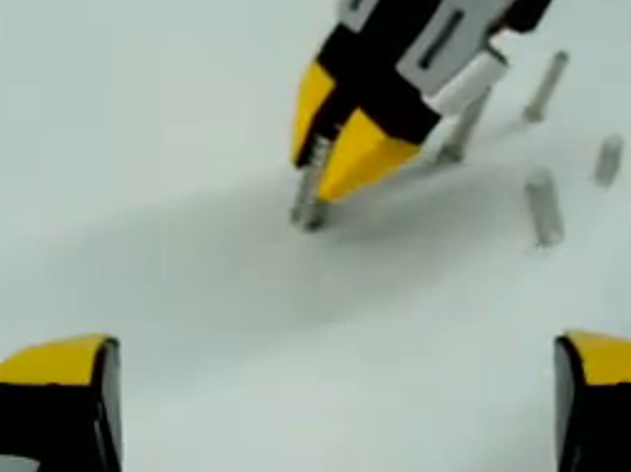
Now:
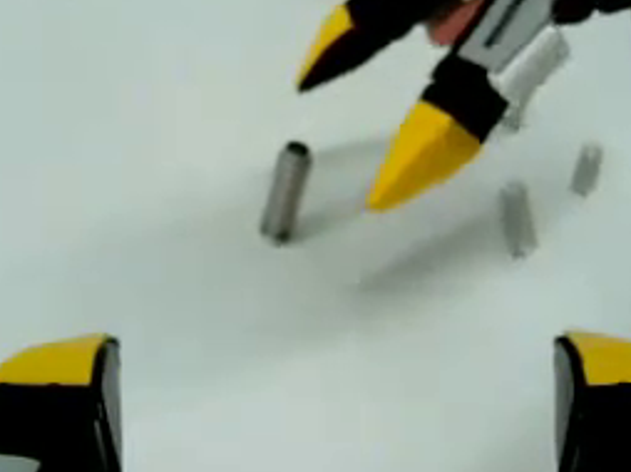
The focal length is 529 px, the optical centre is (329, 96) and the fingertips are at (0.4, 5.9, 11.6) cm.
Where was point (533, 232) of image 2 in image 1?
[560, 221]
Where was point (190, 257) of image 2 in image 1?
[197, 252]
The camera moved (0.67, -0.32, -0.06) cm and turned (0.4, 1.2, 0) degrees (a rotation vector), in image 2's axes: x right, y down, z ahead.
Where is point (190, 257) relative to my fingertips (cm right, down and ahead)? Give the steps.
Same point in image 1: (197, 252)
Lens distortion: too large to triangulate
Depth ≈ 23.5 cm
Right of the camera ≈ -6.5 cm
Down from the camera ≈ 7.6 cm
Offset = (right, down, depth) - fingertips = (-6.5, 7.6, 23.5) - (0.4, 5.9, 11.6) = (-6.9, 1.7, 11.9) cm
Is that point where the fingertips would close? no
